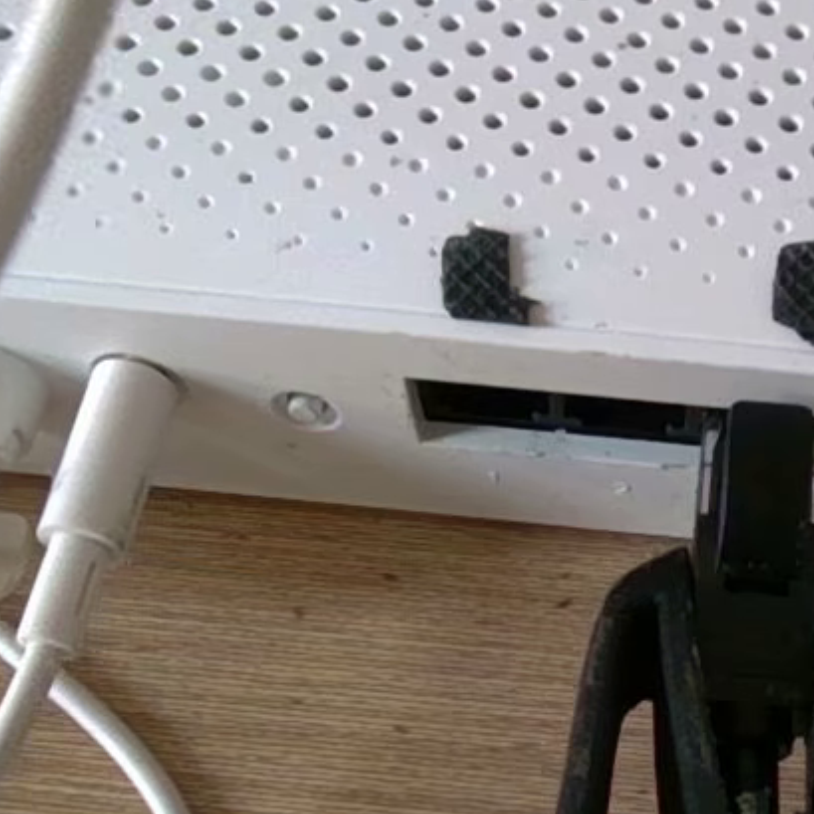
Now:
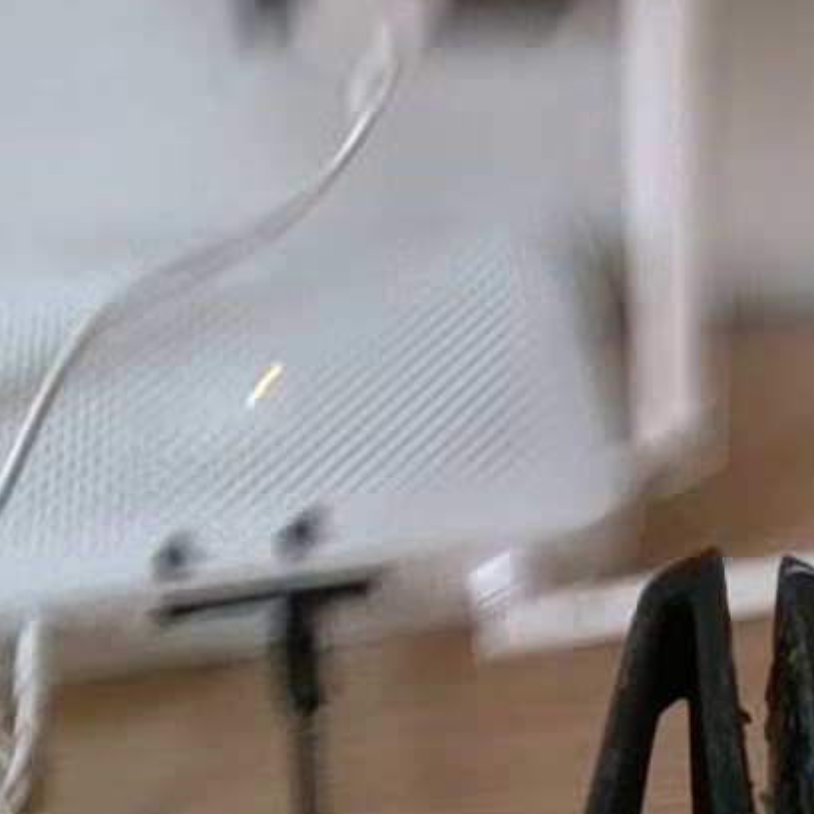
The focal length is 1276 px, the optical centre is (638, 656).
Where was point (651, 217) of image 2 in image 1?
out of view
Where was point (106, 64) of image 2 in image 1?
out of view
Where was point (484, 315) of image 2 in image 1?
out of view
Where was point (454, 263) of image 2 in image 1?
out of view
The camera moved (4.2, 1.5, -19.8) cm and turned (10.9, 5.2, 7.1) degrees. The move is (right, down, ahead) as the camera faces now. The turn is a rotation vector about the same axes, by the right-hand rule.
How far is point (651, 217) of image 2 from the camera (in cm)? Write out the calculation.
In image 1: out of view, so can't triangulate
Estimated depth ≈ 35.4 cm
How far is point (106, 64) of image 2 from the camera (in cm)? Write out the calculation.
In image 1: out of view, so can't triangulate
Estimated depth ≈ 33.2 cm
